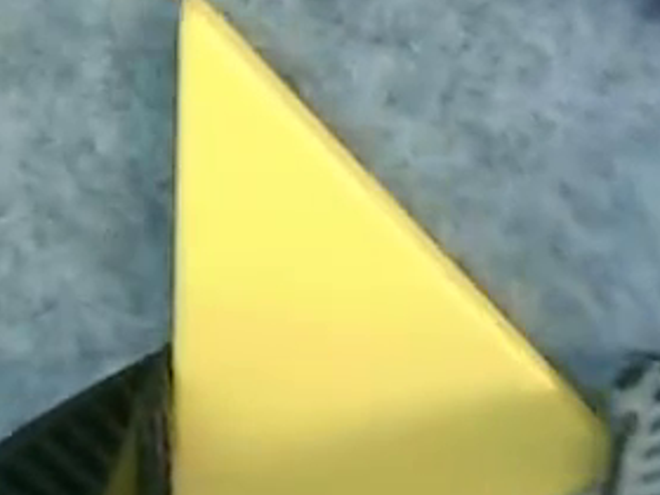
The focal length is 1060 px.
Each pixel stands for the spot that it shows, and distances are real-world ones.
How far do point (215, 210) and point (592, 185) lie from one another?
0.132 ft

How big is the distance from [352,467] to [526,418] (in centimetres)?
2.0

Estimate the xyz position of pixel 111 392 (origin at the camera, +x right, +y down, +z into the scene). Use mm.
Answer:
(-23, 15, 112)

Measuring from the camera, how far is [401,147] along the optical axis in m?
0.113

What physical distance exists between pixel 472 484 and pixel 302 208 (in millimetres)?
37

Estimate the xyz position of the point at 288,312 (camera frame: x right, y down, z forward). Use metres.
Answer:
(-0.004, 0.007, 0.114)

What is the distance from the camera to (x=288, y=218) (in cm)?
10.9

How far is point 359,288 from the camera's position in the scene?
4.43 inches

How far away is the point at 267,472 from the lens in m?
0.122

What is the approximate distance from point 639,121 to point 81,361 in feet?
0.220

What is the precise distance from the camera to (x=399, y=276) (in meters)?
0.112

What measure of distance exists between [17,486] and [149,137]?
0.038 m

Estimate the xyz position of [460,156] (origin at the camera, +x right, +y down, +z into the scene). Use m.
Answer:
(0.014, -0.010, 0.114)

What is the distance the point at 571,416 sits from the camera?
0.118 m

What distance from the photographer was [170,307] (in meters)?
0.120

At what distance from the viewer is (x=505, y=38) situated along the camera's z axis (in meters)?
0.109

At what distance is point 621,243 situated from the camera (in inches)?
4.72
